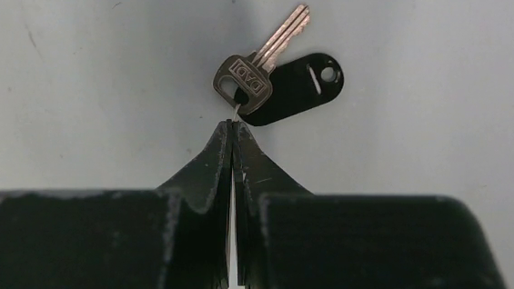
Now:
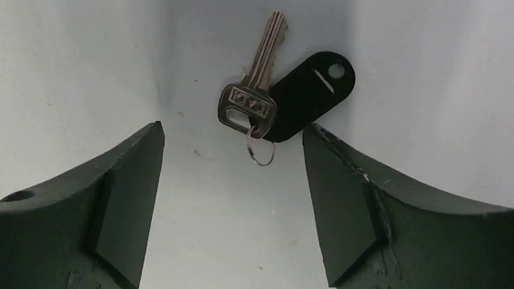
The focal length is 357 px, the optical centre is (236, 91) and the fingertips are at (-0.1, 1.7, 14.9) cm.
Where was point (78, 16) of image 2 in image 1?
[87, 70]
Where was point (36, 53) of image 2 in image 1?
[48, 108]
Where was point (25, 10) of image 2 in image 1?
[37, 69]
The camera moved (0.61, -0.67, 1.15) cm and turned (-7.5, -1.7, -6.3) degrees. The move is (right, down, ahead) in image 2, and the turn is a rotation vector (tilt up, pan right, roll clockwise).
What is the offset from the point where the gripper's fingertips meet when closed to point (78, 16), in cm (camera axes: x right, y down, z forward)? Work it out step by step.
In image 1: (87, 70)
Lens distortion: small
Without the rotation = (87, 70) rotated by (7.5, 1.7, 6.3) degrees = (102, 7)
Parallax in x = 102 - 78 = 24 px
Pixels from centre = 102 - 236 = -134 px
Depth = (focal length * move right - pixels from centre * move ahead) / parallax = (357 * 0.61 - (-134) * 1.15) / 24 = (217.77 - (-154.1)) / 24 = 371.87 / 24 = 15.5 cm
Right of the camera = (x - centre x) * depth / focal length = (78 - 236) * 15.5 / 357 = -6.9 cm
Down from the camera = (y - centre y) * depth / focal length = (16 - 91) * 15.5 / 357 = -3.3 cm
Offset = (right, down, depth) - fingertips = (-6.9, -3.3, 15.5) - (-0.1, 1.7, 14.9) = (-6.8, -5.0, 0.6) cm
Between the fingers? no
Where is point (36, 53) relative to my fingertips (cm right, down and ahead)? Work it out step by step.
In image 1: (48, 108)
Lens distortion: small
Without the rotation = (48, 108) rotated by (7.5, 1.7, 6.3) degrees = (62, 41)
Parallax in x = 62 - 36 = 26 px
Pixels from centre = 62 - 236 = -174 px
Depth = (focal length * move right - pixels from centre * move ahead) / parallax = (357 * 0.61 - (-174) * 1.15) / 26 = (217.77 - (-200.1)) / 26 = 417.87 / 26 = 16.1 cm
Right of the camera = (x - centre x) * depth / focal length = (36 - 236) * 16.1 / 357 = -9.0 cm
Down from the camera = (y - centre y) * depth / focal length = (53 - 91) * 16.1 / 357 = -1.7 cm
Offset = (right, down, depth) - fingertips = (-9.0, -1.7, 16.1) - (-0.1, 1.7, 14.9) = (-8.9, -3.4, 1.2) cm
Between the fingers? no
